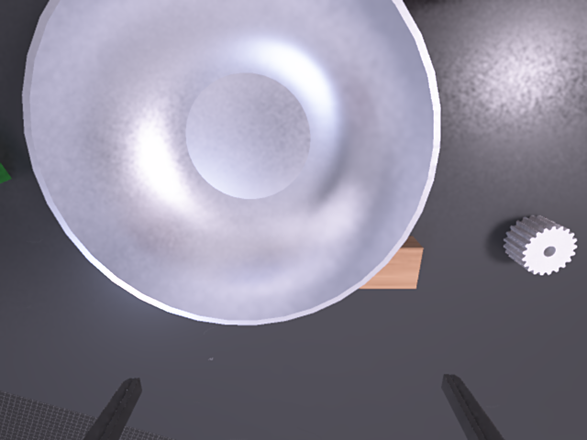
Operator question: how far should I jog the arm left/right and up/down to center on the bowl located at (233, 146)? Reply in plain English.

Approximately 0.035m to the left and 0.050m up.

Which way is the block located at (399, 269) from the fingertips, left or right, and how far? Reply in plain English.

That's 0.072m to the right.

Is the gear to the gripper's left or to its right? Reply in plain English.

Should be right.

Are my finger tips less than 0.3m off from the spot at pixel (69, 214)? True or false?

true

How far from the tips of my gripper is the spot at pixel (128, 263)? Reply in plain English.

It's 0.126m.

How far ahead of your fingertips is the bowl, counting only the way the gripper faces? Reply in plain English.

I'd say 0.135m.

